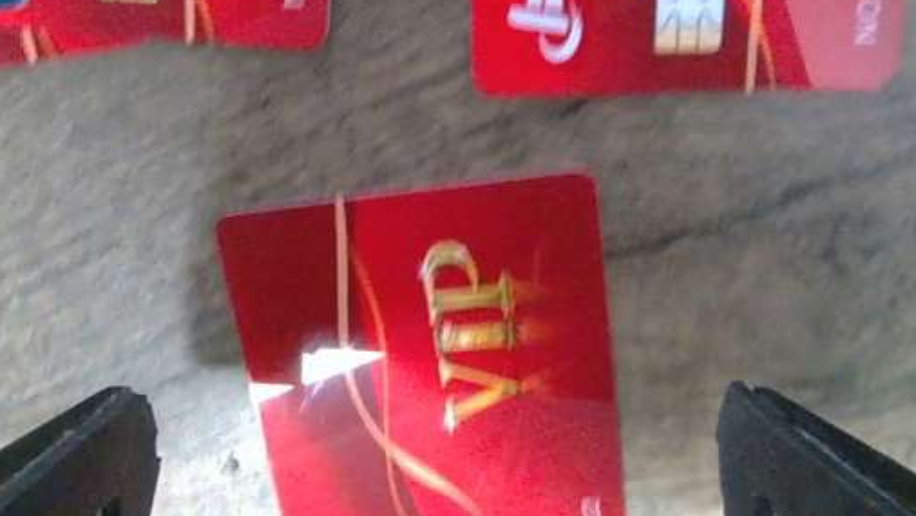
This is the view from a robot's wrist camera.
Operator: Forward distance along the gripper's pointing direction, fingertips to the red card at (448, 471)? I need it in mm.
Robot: 8
